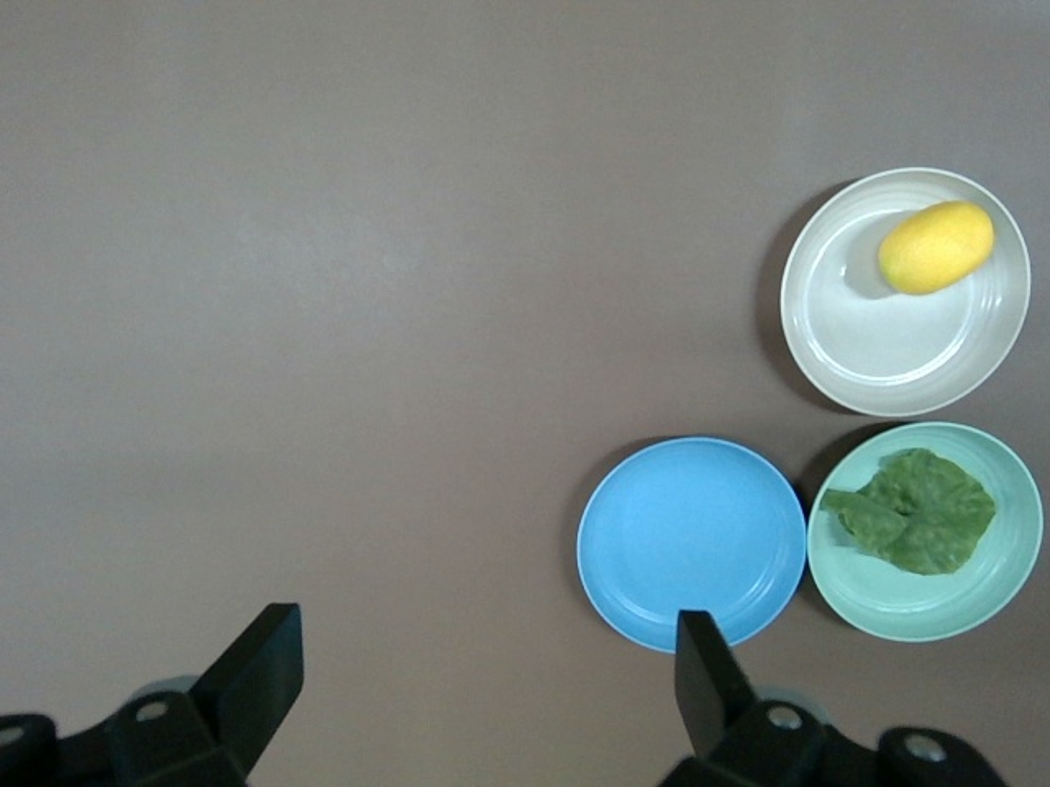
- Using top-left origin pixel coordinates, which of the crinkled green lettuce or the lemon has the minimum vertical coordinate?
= the lemon
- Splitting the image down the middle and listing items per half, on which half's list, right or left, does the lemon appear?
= right
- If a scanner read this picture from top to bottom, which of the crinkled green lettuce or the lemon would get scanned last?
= the crinkled green lettuce
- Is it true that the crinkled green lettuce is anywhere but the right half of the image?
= no
